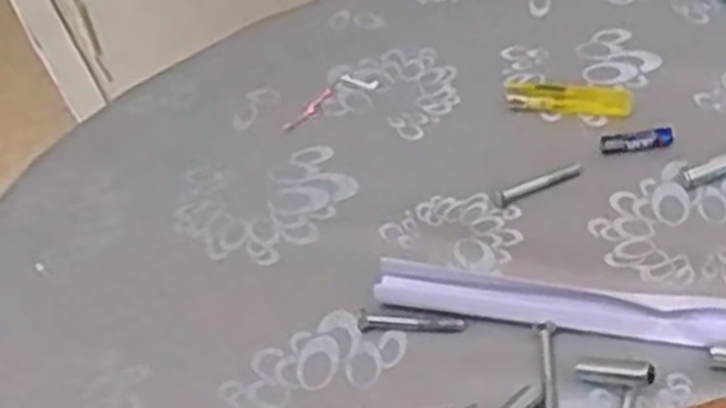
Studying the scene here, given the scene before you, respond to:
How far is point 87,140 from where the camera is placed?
62.9 centimetres

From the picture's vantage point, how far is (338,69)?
24.95 inches

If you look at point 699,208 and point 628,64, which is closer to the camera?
point 699,208

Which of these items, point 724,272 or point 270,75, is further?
point 270,75

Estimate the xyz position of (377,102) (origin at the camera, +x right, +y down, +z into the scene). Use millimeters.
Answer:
(11, -64, 610)

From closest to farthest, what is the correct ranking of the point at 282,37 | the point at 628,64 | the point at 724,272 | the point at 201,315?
the point at 724,272
the point at 201,315
the point at 628,64
the point at 282,37

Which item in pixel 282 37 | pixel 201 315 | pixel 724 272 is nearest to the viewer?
pixel 724 272

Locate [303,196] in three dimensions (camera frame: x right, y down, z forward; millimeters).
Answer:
(-33, -3, 561)

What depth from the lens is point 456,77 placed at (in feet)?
2.01

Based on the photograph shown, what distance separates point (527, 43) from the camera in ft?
2.03

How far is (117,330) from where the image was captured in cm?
52.2

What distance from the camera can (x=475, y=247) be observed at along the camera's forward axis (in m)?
0.51

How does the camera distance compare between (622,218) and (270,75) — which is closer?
(622,218)

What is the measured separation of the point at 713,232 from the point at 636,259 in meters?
0.05

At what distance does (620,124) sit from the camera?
0.56 meters

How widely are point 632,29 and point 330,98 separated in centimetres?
20.4

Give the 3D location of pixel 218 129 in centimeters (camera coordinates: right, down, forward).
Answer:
(-8.9, -4.6, 61.8)

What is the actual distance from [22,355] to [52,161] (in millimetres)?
147

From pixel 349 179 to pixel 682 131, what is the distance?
7.85 inches

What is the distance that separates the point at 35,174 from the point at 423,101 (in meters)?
0.24

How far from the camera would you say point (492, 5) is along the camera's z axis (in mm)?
655

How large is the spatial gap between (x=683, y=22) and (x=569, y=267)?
221 mm

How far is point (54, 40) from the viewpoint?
1272 millimetres
